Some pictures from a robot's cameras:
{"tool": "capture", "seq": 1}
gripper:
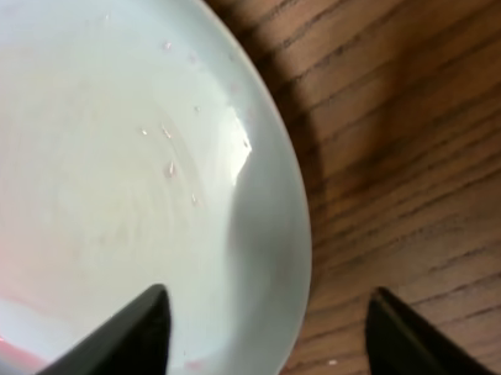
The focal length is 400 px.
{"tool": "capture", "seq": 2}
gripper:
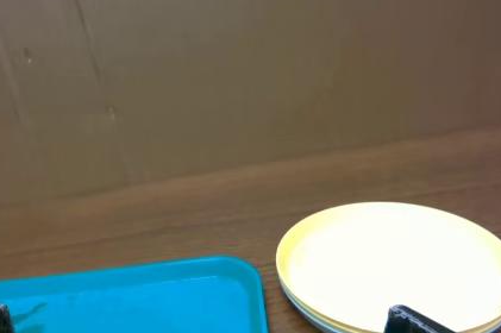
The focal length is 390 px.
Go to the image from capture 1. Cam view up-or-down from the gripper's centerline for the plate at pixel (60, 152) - Up
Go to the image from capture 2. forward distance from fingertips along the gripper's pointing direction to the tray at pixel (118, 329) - 191 mm
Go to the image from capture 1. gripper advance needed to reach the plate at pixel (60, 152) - 51 mm
